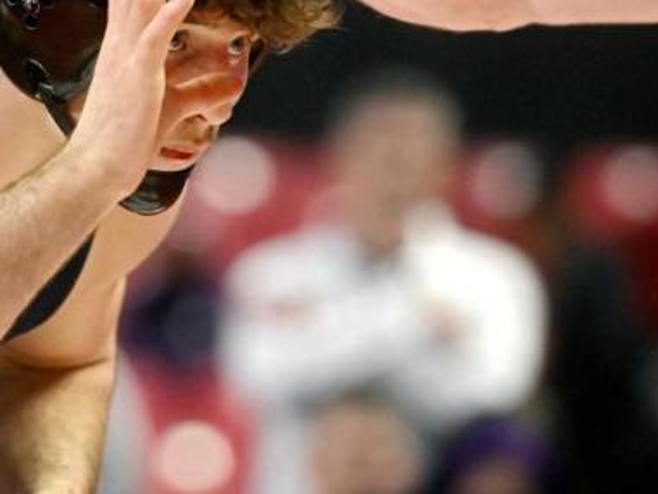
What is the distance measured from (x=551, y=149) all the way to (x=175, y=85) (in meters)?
8.86

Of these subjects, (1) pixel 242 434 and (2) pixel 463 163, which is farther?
(2) pixel 463 163

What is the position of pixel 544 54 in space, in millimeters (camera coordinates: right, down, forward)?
(1079, -964, 12843)

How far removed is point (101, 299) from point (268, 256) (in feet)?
15.0

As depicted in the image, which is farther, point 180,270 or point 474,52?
point 474,52

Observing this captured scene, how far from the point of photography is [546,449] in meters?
7.83

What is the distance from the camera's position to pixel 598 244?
10.0m

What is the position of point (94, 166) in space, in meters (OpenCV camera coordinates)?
(-0.35, -0.12, 3.84)

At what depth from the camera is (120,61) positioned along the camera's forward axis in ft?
12.7

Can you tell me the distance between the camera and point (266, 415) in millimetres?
9168

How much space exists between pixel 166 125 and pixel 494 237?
753cm

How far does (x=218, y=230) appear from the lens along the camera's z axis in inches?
443

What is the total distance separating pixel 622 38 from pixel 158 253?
13.0 ft

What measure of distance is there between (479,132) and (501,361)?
150 inches

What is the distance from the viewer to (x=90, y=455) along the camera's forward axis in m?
4.70

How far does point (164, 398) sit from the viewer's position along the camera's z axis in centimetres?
965

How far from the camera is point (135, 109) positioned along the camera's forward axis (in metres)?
3.85

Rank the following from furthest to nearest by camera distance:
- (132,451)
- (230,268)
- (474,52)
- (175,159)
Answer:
(474,52)
(230,268)
(132,451)
(175,159)

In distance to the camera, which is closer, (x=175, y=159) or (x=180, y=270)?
(x=175, y=159)

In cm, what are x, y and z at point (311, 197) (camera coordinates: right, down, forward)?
(-8, -22, 1164)

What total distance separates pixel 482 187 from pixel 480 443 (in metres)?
4.35

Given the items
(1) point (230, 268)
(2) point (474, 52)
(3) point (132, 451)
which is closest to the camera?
(3) point (132, 451)

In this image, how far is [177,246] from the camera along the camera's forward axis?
977 cm
